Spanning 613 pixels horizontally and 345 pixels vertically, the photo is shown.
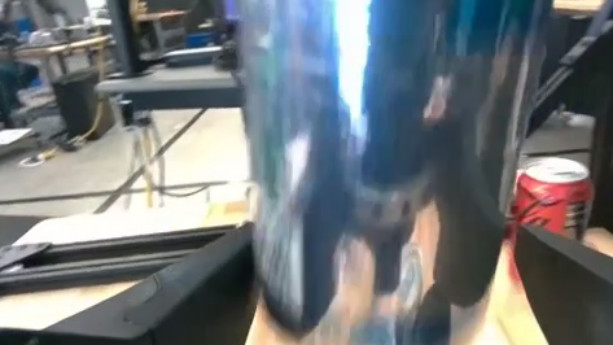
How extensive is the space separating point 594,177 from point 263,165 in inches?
19.83

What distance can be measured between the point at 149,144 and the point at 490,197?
109.7cm

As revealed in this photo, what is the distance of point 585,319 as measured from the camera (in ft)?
0.245

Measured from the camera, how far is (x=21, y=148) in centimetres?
393.5

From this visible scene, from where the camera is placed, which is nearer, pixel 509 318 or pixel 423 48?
pixel 423 48

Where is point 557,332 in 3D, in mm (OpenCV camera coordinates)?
(53, 34, 83)

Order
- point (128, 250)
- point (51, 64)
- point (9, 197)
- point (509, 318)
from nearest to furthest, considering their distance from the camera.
point (509, 318), point (128, 250), point (9, 197), point (51, 64)

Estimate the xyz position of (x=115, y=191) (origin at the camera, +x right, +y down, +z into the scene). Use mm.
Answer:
(-1244, 123, 2915)

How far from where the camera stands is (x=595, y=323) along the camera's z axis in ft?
0.234

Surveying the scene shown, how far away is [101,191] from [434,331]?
3.174 m

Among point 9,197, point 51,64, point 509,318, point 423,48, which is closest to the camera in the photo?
point 423,48

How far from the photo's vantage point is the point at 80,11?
4323 millimetres

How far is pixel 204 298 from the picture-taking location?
75 mm

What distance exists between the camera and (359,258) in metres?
0.076

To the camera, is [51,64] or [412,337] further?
[51,64]

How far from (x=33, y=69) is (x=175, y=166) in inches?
88.73

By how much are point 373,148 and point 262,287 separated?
44 mm

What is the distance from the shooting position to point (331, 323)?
8.3cm

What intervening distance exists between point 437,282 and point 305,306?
27mm

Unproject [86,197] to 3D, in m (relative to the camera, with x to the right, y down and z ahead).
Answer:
(-1.404, 0.162, 2.859)

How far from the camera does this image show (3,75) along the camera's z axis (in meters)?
4.069

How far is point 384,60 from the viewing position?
0.062 metres

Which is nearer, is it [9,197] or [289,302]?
[289,302]
